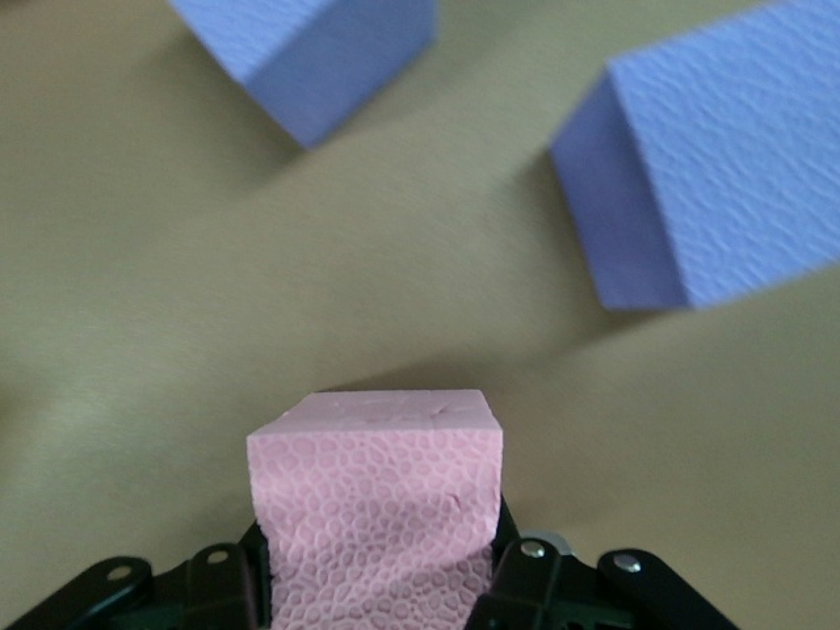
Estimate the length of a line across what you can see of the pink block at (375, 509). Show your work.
True span ≈ 5.8 cm
Endpoints: (255, 509), (498, 509)
Span in the image = 498 - 255 = 243 px
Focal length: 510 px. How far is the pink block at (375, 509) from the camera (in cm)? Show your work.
Distance from the camera = focal length * true span / span in the image = 510 * 5.8 / 243 = 12.2 cm
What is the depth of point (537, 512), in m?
0.180
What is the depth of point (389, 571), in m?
0.121
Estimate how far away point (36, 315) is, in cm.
18.3
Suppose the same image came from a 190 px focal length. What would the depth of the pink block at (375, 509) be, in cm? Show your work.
Distance from the camera = focal length * true span / span in the image = 190 * 5.8 / 243 = 4.5 cm
